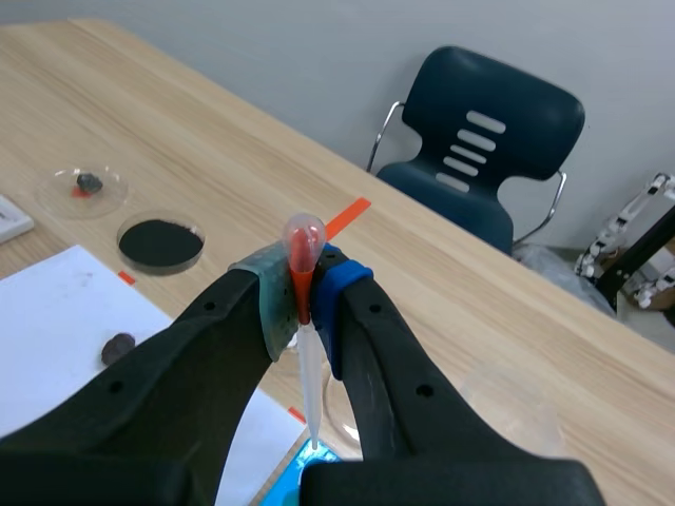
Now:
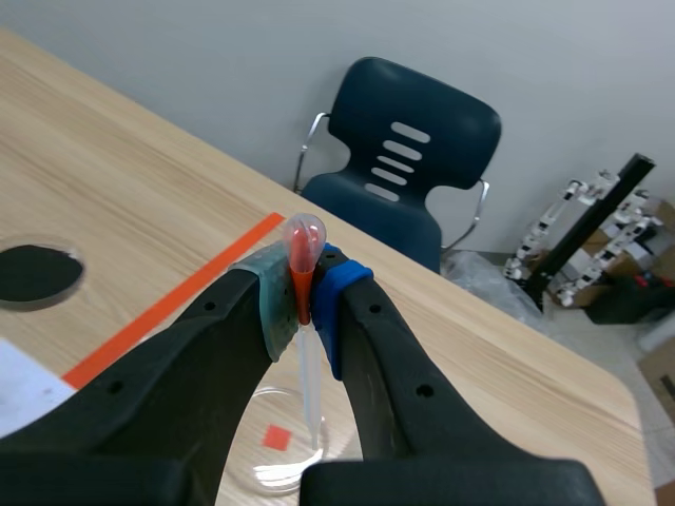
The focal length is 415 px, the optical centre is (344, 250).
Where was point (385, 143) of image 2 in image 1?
[459, 133]
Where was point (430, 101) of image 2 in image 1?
[509, 90]
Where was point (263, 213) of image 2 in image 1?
[350, 197]
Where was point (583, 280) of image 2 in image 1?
[665, 281]
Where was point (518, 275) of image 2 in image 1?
[590, 272]
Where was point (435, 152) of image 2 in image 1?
[510, 142]
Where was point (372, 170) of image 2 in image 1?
[444, 159]
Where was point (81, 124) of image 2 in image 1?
[189, 114]
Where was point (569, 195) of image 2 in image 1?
[653, 189]
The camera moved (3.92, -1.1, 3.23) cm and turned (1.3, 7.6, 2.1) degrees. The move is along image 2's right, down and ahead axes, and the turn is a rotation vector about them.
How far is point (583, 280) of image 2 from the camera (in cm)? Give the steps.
Match in image 1: (665, 281)
Lens distortion: small
Without the rotation = (665, 281) rotated by (-1.3, -7.6, -2.1) degrees = (586, 278)
Shift in x = 586 - 583 = 3 px, too small to triangulate
Estimated depth ≈ 176.4 cm
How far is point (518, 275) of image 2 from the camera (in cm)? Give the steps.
Match in image 1: (590, 272)
Lens distortion: small
Without the rotation = (590, 272) rotated by (-1.3, -7.6, -2.1) degrees = (522, 272)
Shift in x = 522 - 518 = 4 px, too small to triangulate
Estimated depth ≈ 179.2 cm
